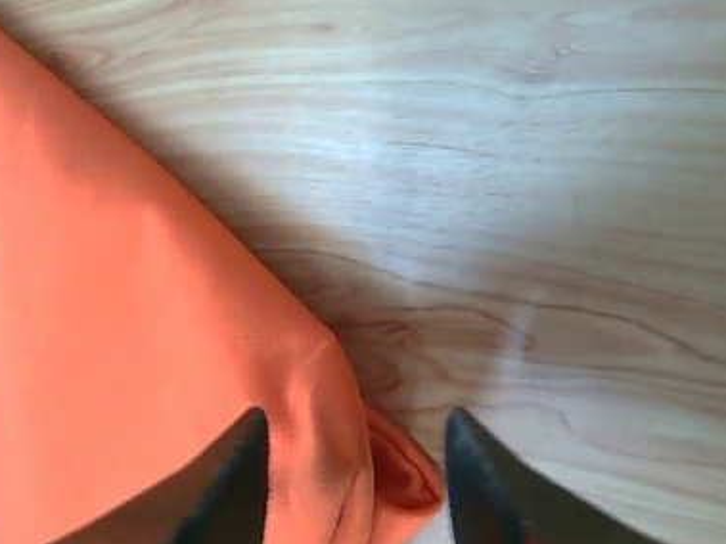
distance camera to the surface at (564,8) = 0.13 meters
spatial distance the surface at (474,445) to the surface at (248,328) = 0.07 meters
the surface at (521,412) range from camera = 0.16 meters
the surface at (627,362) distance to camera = 0.14 meters
